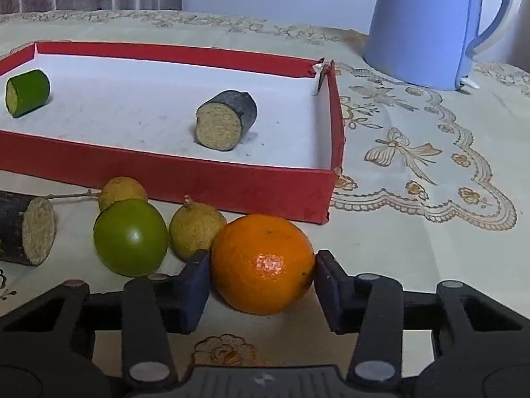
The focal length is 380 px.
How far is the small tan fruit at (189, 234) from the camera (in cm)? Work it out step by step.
Actual span ≈ 2.8 cm
Endpoints: (176, 255), (209, 205)
Span in the image = √((209 − 176)² + (255 − 205)²) = 60 px
Depth = focal length × actual span / span in the image = 380 × 2.8 / 60 = 17.7 cm
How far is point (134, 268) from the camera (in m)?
0.16
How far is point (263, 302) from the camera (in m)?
0.13
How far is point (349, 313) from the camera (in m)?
0.09
